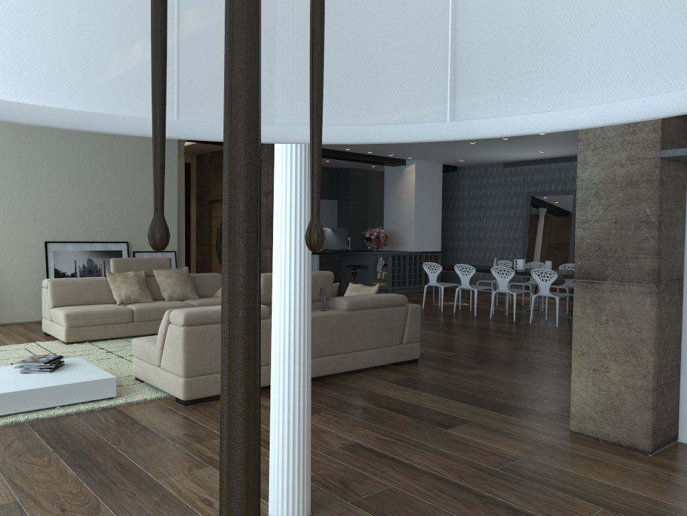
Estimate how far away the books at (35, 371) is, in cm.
471.6
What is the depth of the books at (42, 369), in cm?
471.8
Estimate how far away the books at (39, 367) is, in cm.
471.5
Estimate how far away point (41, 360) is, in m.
4.71
